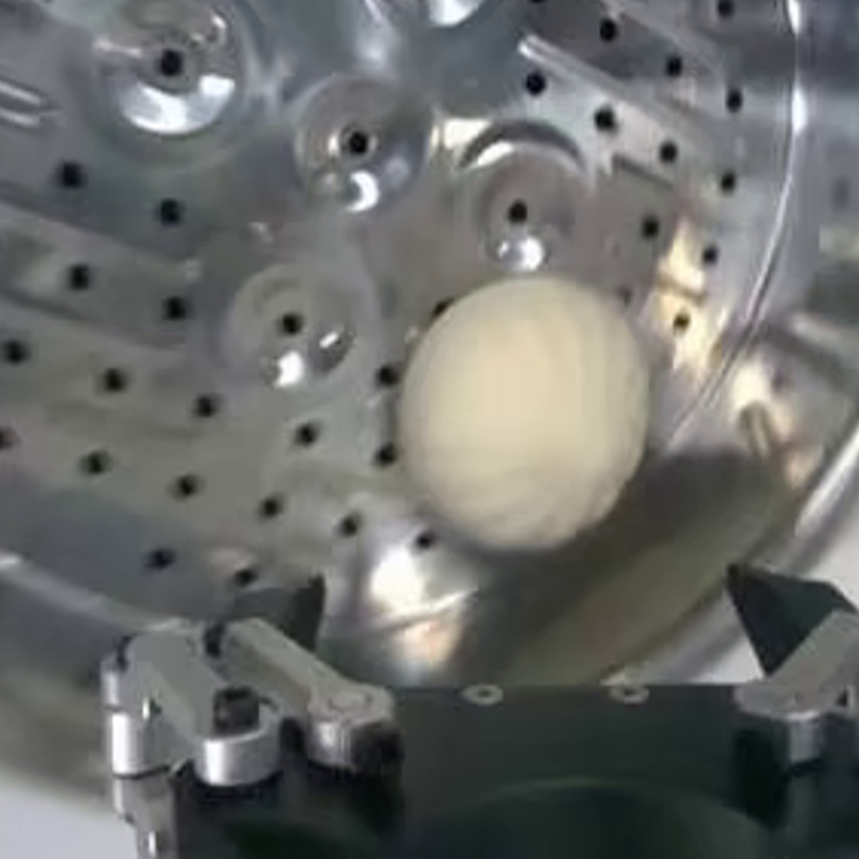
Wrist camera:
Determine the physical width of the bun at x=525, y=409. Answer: about 71mm
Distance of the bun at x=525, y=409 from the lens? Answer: about 268mm
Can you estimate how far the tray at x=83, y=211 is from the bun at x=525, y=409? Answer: about 122mm
